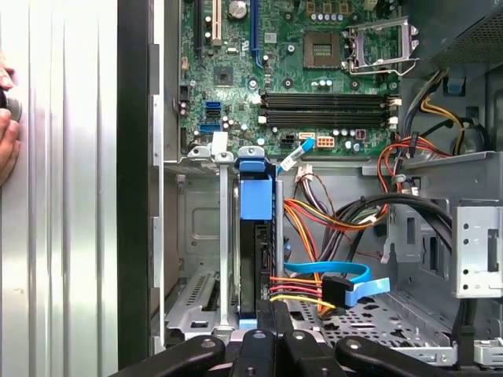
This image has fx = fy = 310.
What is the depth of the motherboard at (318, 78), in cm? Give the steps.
Actual span: about 24.3 cm
Opposite edges: (180, 78), (398, 78)
Apparent span = 398 - 180 = 218 px
Distance from the camera = focal length * actual span / apparent span = 310 * 24.3 / 218 = 34.6 cm
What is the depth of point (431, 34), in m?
0.300
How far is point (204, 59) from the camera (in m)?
0.342
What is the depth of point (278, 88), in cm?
34.4
